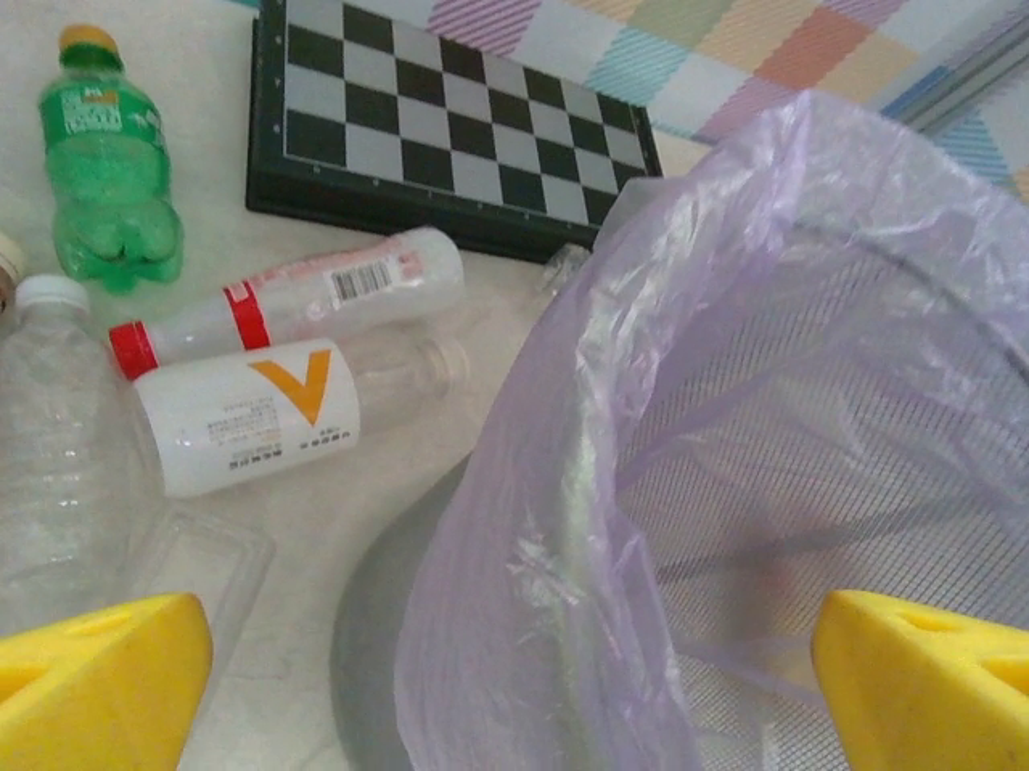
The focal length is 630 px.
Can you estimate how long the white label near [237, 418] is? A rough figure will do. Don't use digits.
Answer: Ten centimetres.
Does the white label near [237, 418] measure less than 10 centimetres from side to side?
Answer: Yes.
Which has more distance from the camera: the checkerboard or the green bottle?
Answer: The checkerboard.
